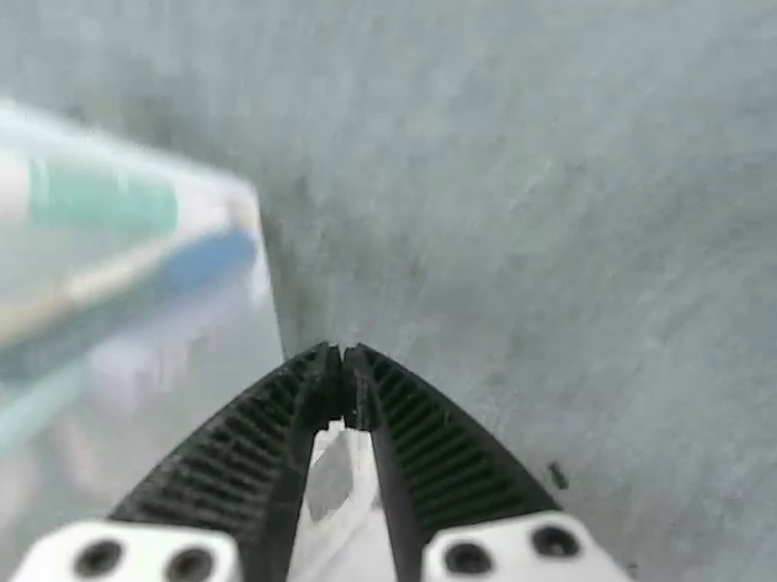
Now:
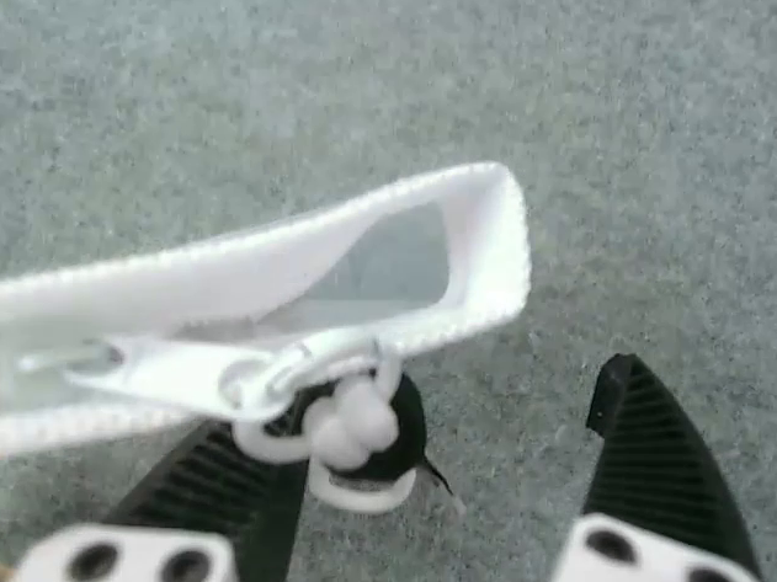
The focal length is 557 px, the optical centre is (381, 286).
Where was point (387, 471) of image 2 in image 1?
moved
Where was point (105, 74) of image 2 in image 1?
out of view
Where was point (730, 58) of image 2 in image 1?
out of view
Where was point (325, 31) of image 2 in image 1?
out of view
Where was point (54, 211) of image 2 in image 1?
out of view
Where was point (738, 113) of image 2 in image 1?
out of view
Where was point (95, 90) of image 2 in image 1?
out of view
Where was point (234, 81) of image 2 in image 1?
out of view
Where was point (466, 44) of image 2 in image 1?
out of view
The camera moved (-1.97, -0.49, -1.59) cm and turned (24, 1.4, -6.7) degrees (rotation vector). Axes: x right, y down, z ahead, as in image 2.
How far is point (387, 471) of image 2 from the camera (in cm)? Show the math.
Match in image 1: it moved, so can't triangulate
Depth ≈ 10.5 cm
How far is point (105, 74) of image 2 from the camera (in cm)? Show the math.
Match in image 1: out of view, so can't triangulate
Depth ≈ 29.6 cm
